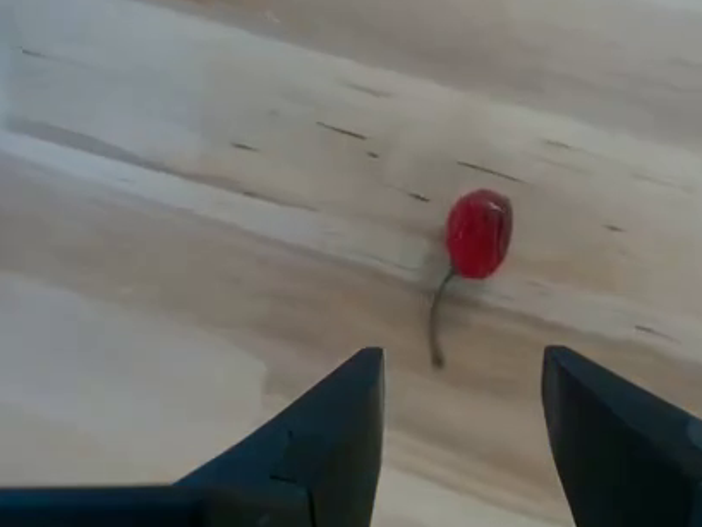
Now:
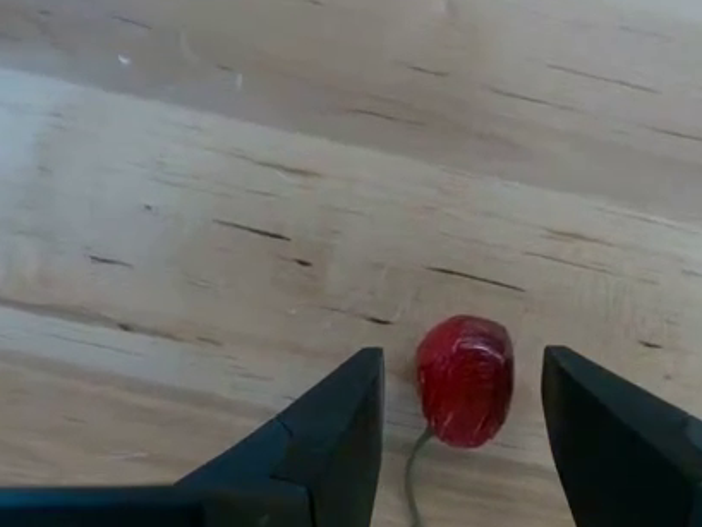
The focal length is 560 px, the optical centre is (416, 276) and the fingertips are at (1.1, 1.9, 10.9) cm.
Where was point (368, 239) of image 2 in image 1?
[419, 140]
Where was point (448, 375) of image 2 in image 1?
[469, 228]
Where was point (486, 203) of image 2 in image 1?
[502, 120]
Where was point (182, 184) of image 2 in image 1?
[298, 98]
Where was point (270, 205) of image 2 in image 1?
[355, 114]
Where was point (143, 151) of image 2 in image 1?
[275, 74]
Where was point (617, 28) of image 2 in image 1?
[593, 4]
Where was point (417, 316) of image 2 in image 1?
[448, 195]
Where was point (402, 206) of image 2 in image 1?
[443, 119]
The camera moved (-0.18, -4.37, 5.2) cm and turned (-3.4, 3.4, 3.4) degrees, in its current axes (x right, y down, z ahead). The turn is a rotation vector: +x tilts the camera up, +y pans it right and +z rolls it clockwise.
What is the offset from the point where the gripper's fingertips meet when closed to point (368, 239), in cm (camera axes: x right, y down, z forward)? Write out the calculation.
In image 1: (419, 140)
Lens distortion: small
Without the rotation = (419, 140) rotated by (3.4, -3.4, -3.4) degrees = (376, 105)
Parallax in y = 105 − 239 = -134 px
Pixels from centre = 105 − 276 = -171 px
Depth = (focal length × move down − pixels from centre × move ahead) / parallax = (560 × (-4.37) − (-171) × 5.2) / (-134) = (-2447.2 − (-889.2)) / (-134) = -1558 / (-134) = 11.6 cm
Right of the camera = (x − centre x) × depth / focal length = (368 − 416) × 11.6 / 560 = -1.0 cm
Down from the camera = (y − centre y) × depth / focal length = (239 − 276) × 11.6 / 560 = -0.8 cm
Offset = (right, down, depth) − fingertips = (-1.0, -0.8, 11.6) − (1.1, 1.9, 10.9) = (-2.1, -2.7, 0.7) cm
Between the fingers? no
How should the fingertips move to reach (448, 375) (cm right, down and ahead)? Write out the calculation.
In image 1: (469, 228)
Lens distortion: small
Without the rotation = (469, 228) rotated by (3.4, -3.4, -3.4) degrees = (432, 192)
Parallax in y = 192 − 375 = -183 px
Pixels from centre = 192 − 276 = -84 px
Depth = (focal length × move down − pixels from centre × move ahead) / parallax = (560 × (-4.37) − (-84) × 5.2) / (-183) = (-2447.2 − (-436.8)) / (-183) = -2010.4 / (-183) = 11.0 cm
Right of the camera = (x − centre x) × depth / focal length = (448 − 416) × 11.0 / 560 = 0.6 cm
Down from the camera = (y − centre y) × depth / focal length = (375 − 276) × 11.0 / 560 = 1.9 cm
Offset = (right, down, depth) − fingertips = (0.6, 1.9, 11.0) − (1.1, 1.9, 10.9) = (-0.5, 0.0, 0.1) cm
Between the fingers? yes
